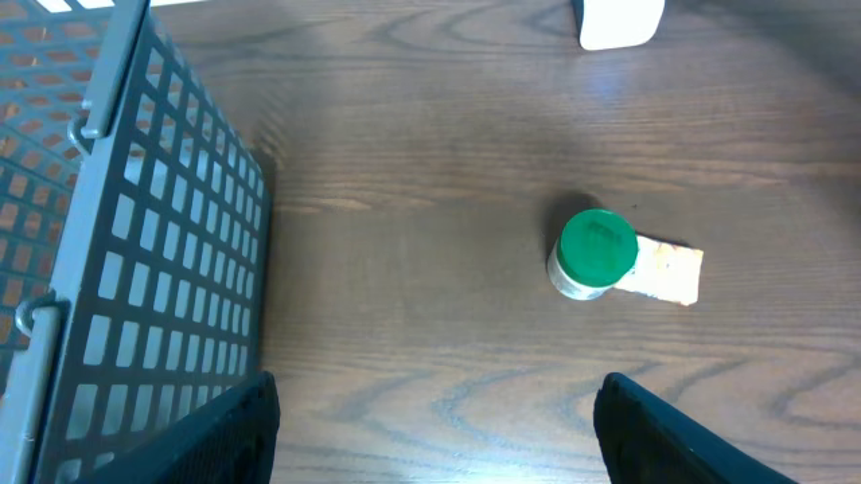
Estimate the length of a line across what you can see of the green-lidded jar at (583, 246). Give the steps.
True size ≈ 6.1 cm
Opposite edges: (564, 227), (617, 280)
Apparent size = √((617 − 564)² + (280 − 227)²) = 75 px
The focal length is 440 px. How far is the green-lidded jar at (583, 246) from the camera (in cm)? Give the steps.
Distance from the camera = focal length × true size ÷ apparent size = 440 × 6.1 ÷ 75 = 35.8 cm
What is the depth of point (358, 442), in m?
0.42
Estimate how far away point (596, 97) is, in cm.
51.3
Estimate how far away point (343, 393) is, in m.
0.44
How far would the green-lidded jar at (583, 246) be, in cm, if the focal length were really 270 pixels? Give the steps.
Distance from the camera = focal length × true size ÷ apparent size = 270 × 6.1 ÷ 75 = 22.0 cm
